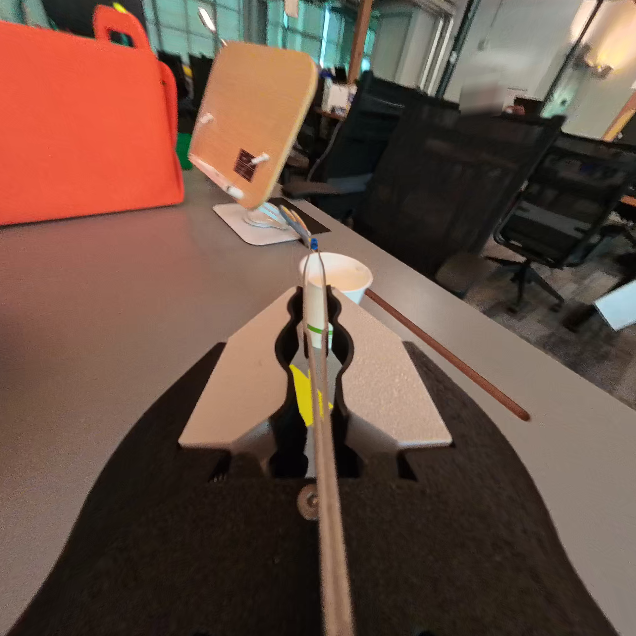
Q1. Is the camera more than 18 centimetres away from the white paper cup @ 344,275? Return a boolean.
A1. True

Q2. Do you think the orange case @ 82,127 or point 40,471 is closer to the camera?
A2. Point 40,471

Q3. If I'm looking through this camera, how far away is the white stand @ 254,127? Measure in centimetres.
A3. 46.0 centimetres

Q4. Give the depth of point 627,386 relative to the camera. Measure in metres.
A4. 1.463 metres

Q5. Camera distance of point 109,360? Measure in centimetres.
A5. 30.8 centimetres

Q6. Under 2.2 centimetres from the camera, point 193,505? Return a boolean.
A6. False

